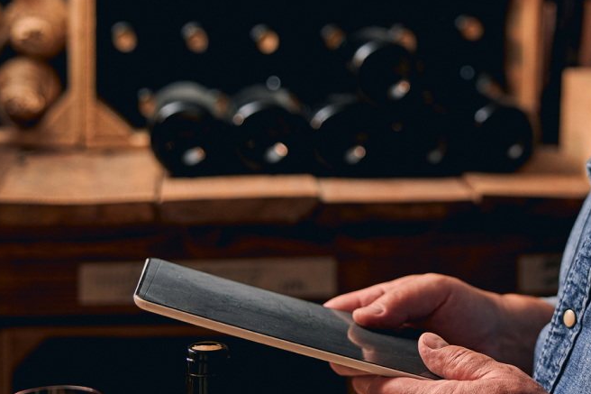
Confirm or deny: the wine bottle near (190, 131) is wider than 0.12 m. Nope
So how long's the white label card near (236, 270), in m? I'd say 0.248 m.
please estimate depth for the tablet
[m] Estimated at 0.752 m.
